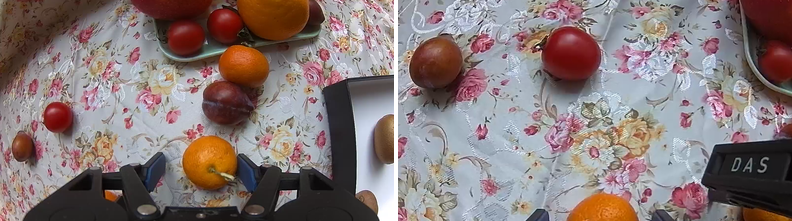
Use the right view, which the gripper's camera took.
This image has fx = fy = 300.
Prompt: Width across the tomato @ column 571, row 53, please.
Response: roughly 3.6 cm

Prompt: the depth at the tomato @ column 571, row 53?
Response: 16.3 cm or so.

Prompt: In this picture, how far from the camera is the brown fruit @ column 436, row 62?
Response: The camera is 15.0 cm from the brown fruit @ column 436, row 62.

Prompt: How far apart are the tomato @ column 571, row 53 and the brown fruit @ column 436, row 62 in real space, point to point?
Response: 8.1 cm

